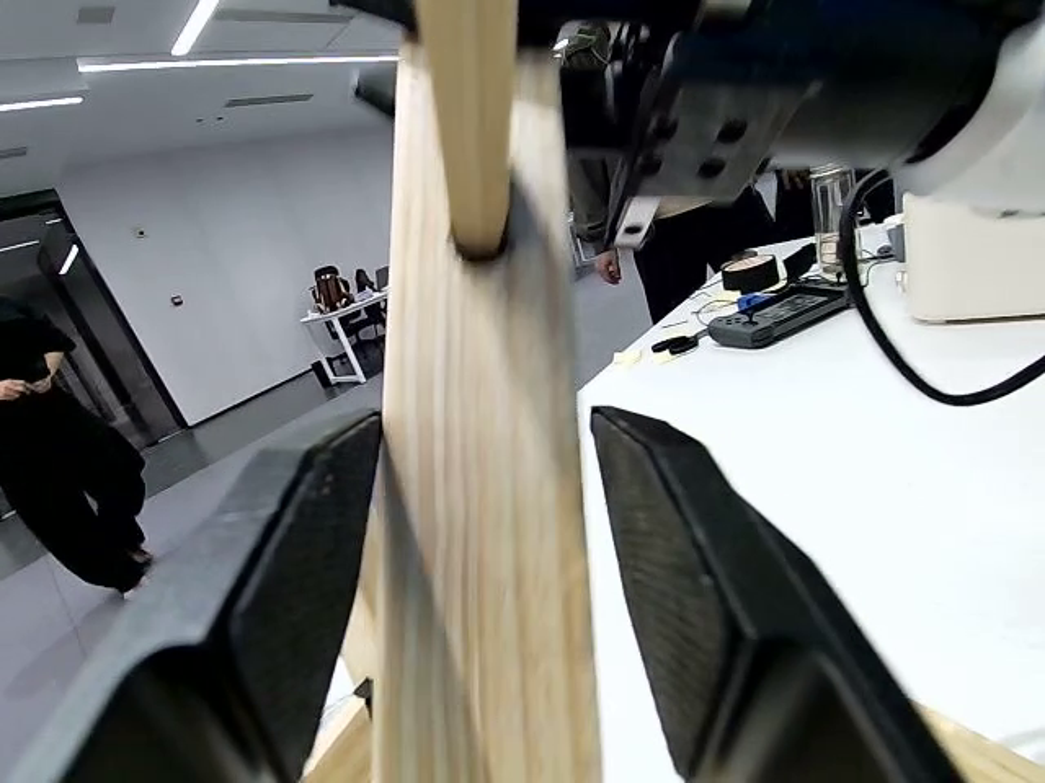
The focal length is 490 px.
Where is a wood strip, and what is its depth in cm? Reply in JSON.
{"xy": [484, 697], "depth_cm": 7.9}
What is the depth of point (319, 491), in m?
0.07
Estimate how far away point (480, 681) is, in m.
0.08
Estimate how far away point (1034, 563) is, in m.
0.29
